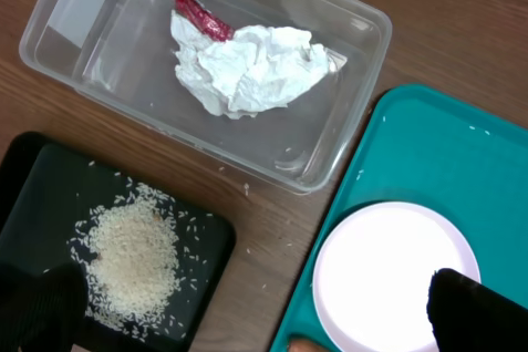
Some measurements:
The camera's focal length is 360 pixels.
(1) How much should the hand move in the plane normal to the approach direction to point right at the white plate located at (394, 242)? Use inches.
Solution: Right by 6.2 in, then down by 7.9 in.
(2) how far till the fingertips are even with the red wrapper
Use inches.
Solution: 13.5 in.
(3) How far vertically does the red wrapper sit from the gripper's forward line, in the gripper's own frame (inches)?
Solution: Up by 1.0 in.
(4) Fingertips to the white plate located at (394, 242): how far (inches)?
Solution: 14.3 in.
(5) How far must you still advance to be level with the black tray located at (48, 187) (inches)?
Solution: 11.5 in.
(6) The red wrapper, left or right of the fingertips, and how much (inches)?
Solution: Left by 2.0 in.
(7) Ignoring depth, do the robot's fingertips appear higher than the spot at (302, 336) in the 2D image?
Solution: Yes.
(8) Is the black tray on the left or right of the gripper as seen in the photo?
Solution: Left.
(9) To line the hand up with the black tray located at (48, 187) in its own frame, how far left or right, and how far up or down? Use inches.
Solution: Left by 9.8 in, then down by 5.8 in.
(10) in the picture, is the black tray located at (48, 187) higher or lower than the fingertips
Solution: Higher.
